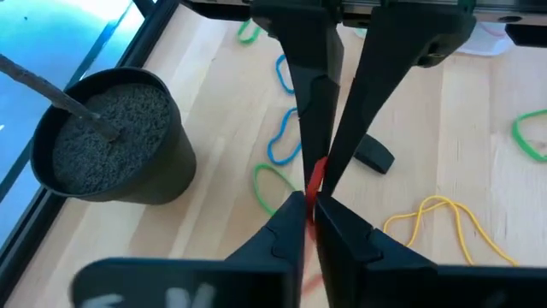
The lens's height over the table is 0.27 metres.
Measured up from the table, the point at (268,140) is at 0.00 metres.
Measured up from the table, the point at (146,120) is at 0.08 metres.
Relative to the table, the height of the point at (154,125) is 0.08 metres.
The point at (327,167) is 0.16 metres above the table.
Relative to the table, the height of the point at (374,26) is 0.20 metres.
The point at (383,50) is 0.19 metres above the table.
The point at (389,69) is 0.19 metres above the table.
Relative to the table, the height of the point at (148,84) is 0.09 metres.
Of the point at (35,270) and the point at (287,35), the point at (287,35) is higher.
